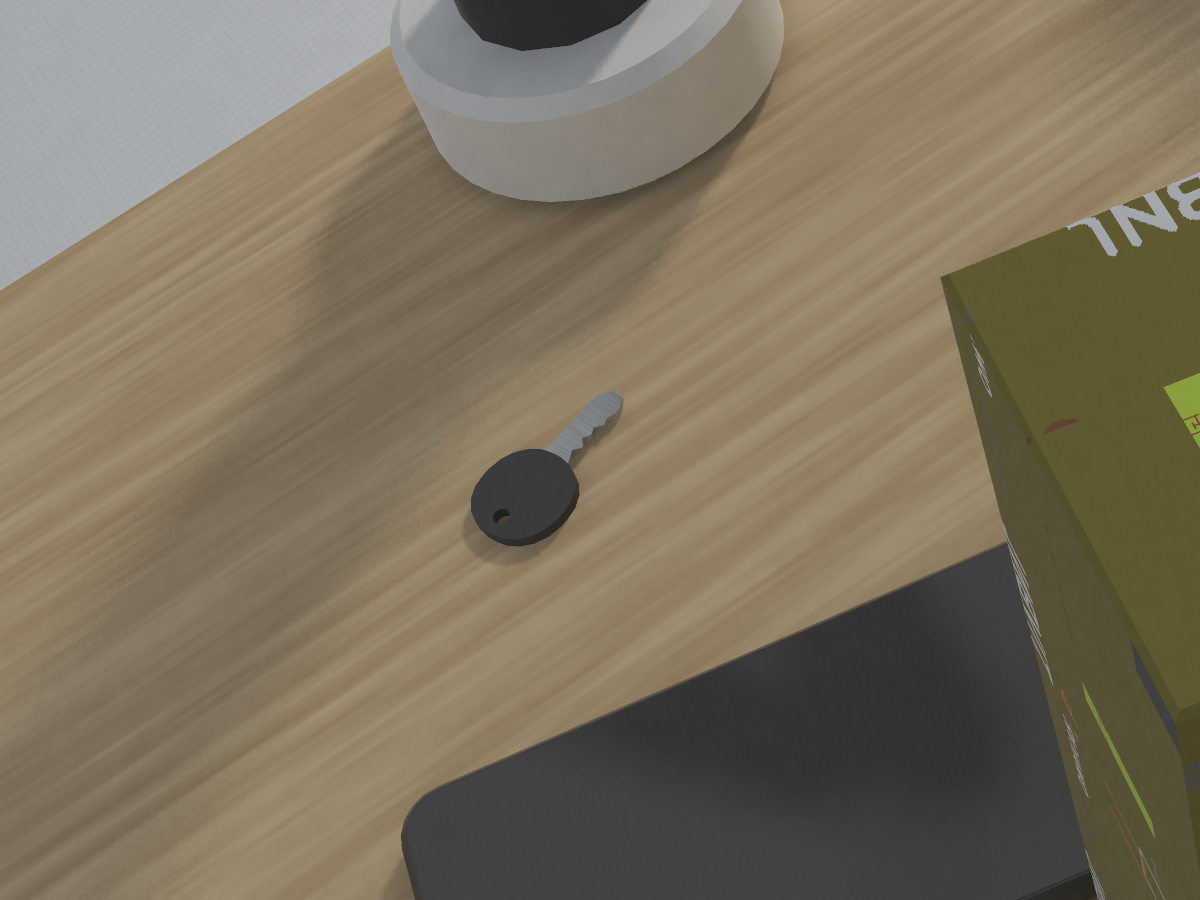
From where this photo was taken, how far away is the key at (539, 481)?

45.0 centimetres.

I need to know: is point (1128, 346) nearer the camera than point (434, 9) is? Answer yes or no.

Yes.

What's the straight distance from the key at (539, 481) over to point (881, 495)?

7.5 centimetres.

